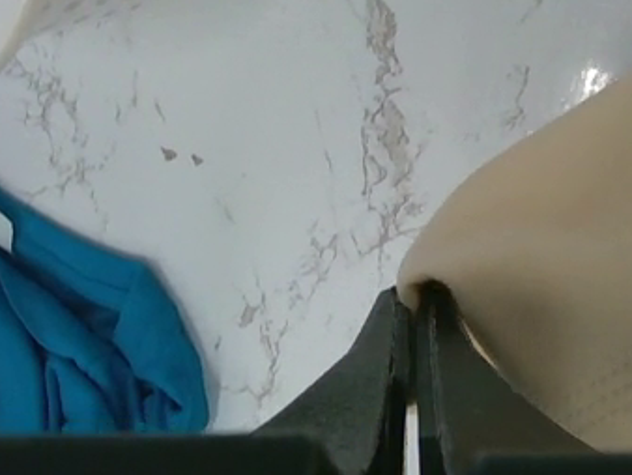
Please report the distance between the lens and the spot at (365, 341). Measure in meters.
About 0.115 metres.
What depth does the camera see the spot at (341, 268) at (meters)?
About 0.257 metres.
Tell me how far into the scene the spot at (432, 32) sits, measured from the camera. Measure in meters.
About 0.216 metres.
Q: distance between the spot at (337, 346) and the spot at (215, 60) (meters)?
About 0.110 metres.
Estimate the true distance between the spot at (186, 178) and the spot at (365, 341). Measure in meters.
About 0.182 metres.
